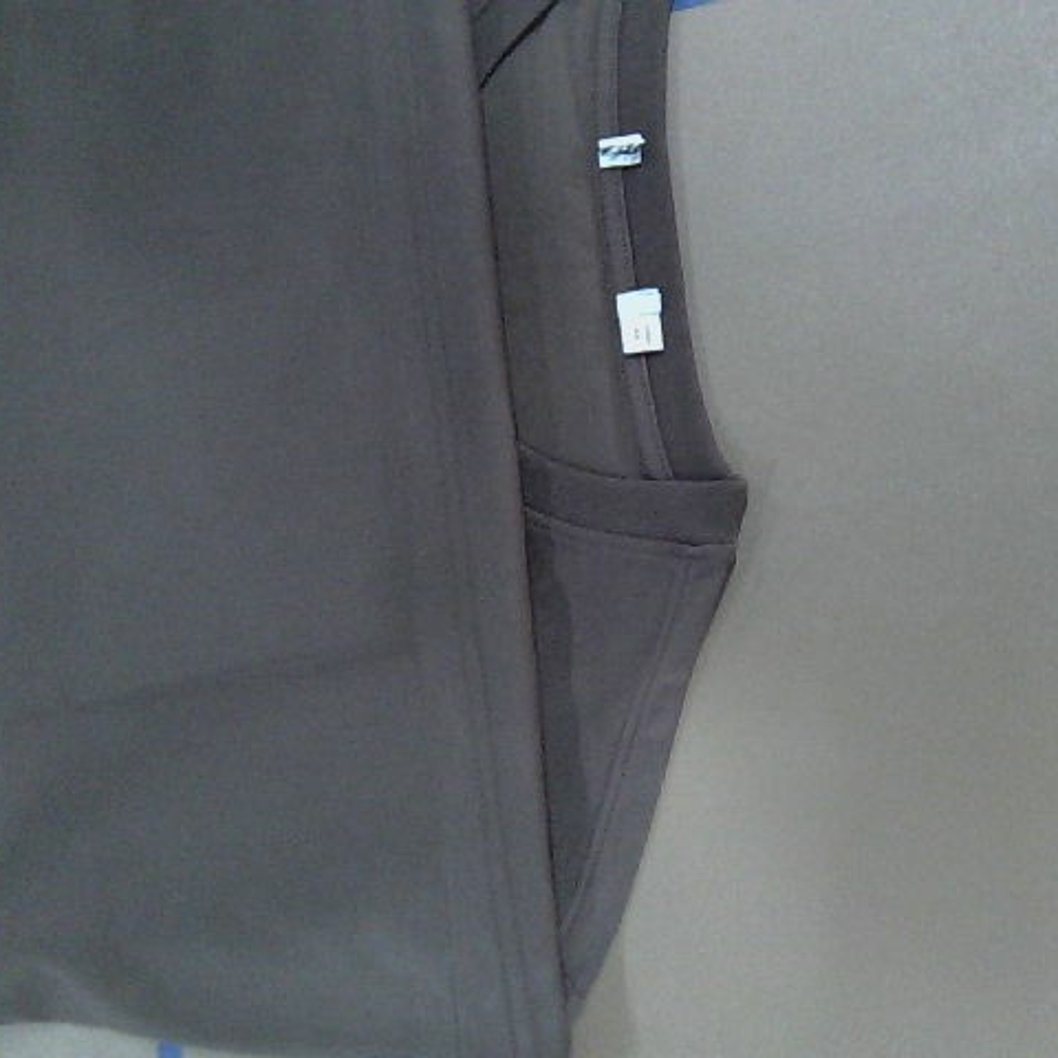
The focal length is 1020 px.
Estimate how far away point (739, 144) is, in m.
0.303
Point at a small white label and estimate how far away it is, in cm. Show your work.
Position in the image: (635, 307)
Edges: (637, 289), (641, 353)
Span in pixels = √((641 - 637)² + (353 - 289)²) = 64 px
Actual span ≈ 1.9 cm
Depth = focal length × actual span / span in pixels = 1020 × 1.9 / 64 = 30.3 cm
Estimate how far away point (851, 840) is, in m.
0.279
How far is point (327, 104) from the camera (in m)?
0.337
